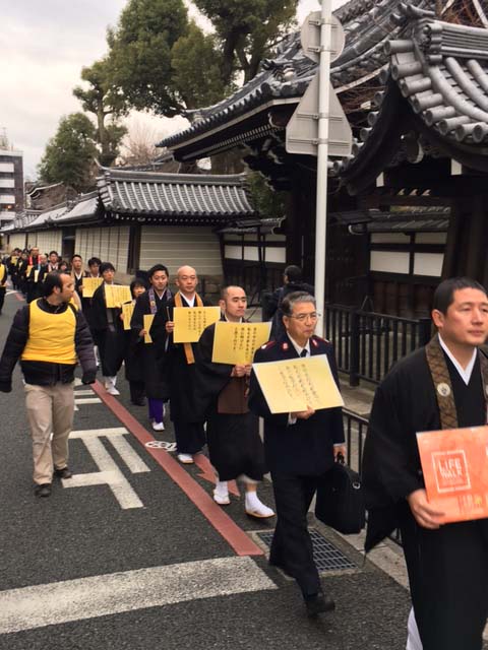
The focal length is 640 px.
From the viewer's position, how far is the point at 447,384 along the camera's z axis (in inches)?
95.2

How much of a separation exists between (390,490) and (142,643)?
163cm

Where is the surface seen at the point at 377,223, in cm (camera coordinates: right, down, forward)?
(242, -183, 1151)

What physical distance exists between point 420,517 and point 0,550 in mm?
3054

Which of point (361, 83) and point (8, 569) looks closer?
point (8, 569)

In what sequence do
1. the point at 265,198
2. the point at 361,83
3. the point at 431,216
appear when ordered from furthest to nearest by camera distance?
the point at 265,198, the point at 431,216, the point at 361,83

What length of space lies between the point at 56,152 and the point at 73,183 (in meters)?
2.67

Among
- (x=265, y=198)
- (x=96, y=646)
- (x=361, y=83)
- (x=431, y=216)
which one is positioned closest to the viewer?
(x=96, y=646)

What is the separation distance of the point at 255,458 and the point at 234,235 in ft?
48.3

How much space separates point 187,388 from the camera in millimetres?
6090

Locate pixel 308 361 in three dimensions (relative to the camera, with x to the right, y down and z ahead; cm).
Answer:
(36, 20, 359)

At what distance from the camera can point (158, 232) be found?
19.4 metres

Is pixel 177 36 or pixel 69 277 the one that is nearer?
pixel 69 277

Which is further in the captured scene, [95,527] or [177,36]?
[177,36]

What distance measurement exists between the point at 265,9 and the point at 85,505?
23100 millimetres

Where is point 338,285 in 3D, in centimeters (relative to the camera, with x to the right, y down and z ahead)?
(186, -77, 1257)

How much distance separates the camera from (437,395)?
242 centimetres

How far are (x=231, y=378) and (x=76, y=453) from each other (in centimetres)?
243

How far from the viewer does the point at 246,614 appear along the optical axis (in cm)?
346

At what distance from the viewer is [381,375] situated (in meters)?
8.10

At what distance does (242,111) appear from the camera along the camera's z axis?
351 inches

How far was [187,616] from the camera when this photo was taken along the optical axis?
344cm

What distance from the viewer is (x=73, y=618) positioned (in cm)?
342
